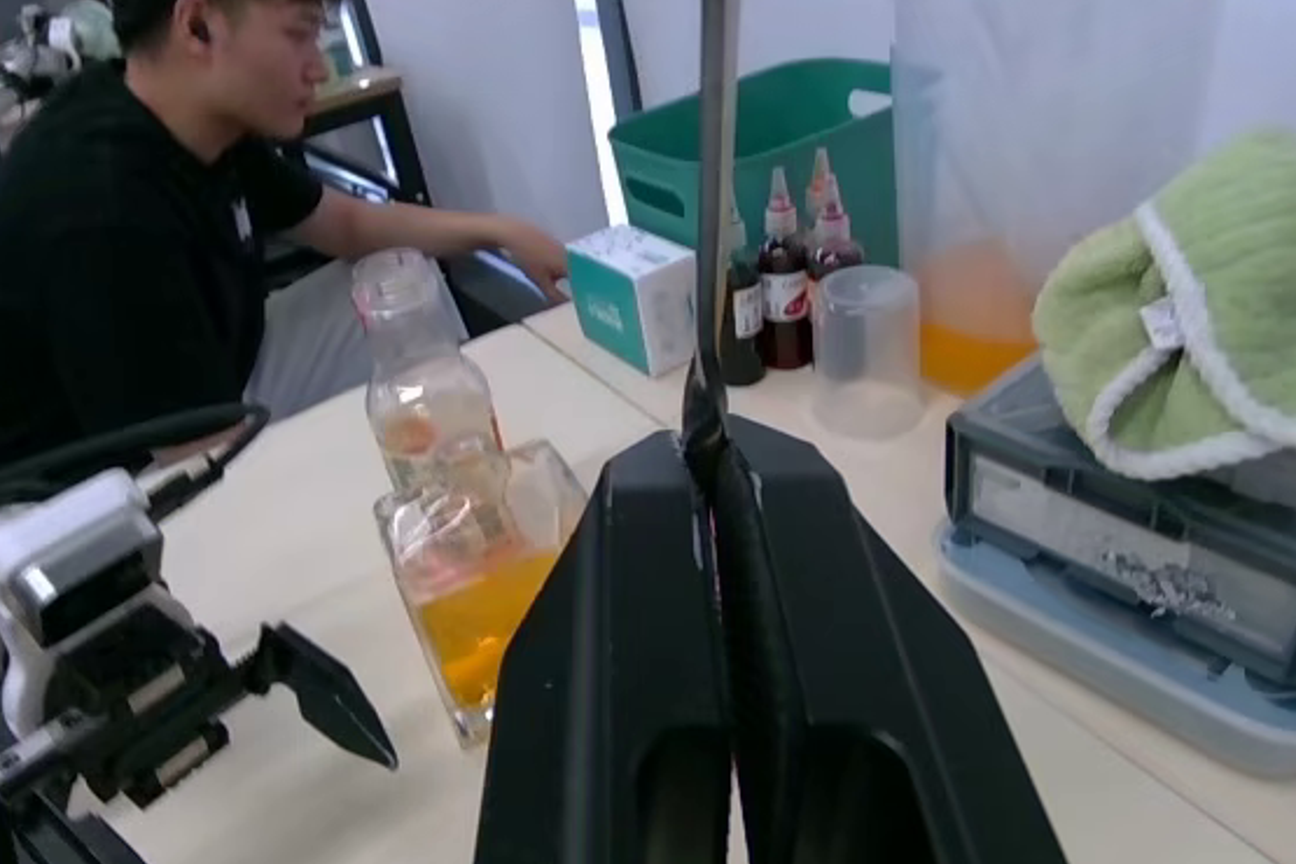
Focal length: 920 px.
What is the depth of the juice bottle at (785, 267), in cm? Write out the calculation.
Actual span ≈ 13.0 cm
Edge pixels: (785, 180), (785, 367)
Span in pixels = 367 - 180 = 187 px
Depth = focal length * actual span / span in pixels = 920 * 13.0 / 187 = 64.0 cm
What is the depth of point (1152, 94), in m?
0.480
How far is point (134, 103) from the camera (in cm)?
96.7
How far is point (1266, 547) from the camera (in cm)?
33.2
